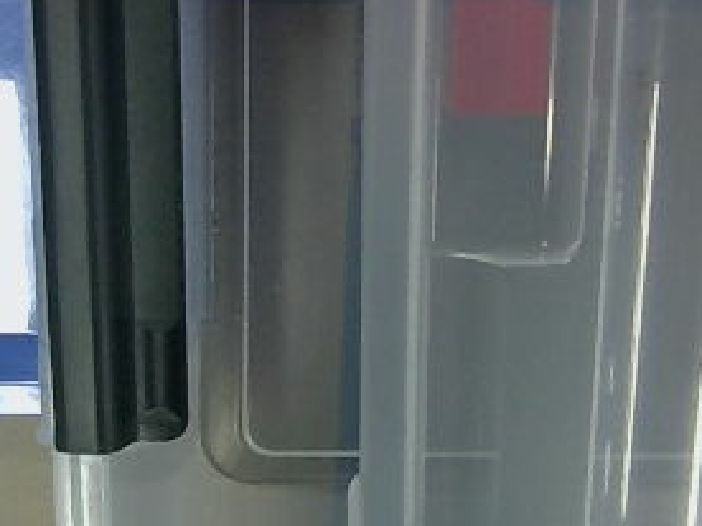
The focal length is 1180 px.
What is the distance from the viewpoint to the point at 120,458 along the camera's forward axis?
28.6 centimetres

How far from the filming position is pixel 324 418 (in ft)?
1.54

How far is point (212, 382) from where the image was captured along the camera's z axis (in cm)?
46.3

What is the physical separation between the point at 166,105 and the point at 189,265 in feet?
0.14

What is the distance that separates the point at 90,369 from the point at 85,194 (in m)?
0.04

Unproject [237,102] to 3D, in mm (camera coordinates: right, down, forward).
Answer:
(-42, -60, 444)

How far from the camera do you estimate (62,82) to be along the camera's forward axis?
0.865 feet

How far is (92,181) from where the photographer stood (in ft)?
0.88

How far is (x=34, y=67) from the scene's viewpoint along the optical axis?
0.871 ft

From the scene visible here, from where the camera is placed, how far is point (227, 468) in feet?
1.55

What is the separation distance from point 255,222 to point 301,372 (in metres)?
0.06

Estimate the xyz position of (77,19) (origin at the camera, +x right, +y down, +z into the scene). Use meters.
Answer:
(-0.060, -0.054, 0.261)

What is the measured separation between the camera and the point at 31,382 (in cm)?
43.5

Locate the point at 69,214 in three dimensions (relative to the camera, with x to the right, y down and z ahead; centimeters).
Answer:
(-6.5, -1.1, 27.0)

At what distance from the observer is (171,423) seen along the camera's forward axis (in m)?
0.29

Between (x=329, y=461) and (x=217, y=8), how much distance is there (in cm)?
18.1
